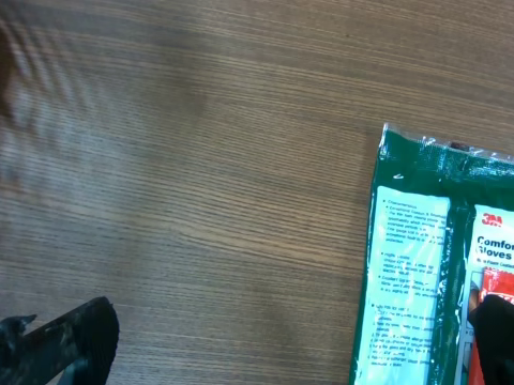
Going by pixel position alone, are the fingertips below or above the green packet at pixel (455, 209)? Below
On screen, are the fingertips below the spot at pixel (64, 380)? No
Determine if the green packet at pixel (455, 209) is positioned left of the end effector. No
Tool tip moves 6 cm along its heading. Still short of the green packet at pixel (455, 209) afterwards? Yes
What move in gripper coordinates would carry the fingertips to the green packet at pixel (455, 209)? Right 10.9 cm, down 4.4 cm and forward 14.1 cm
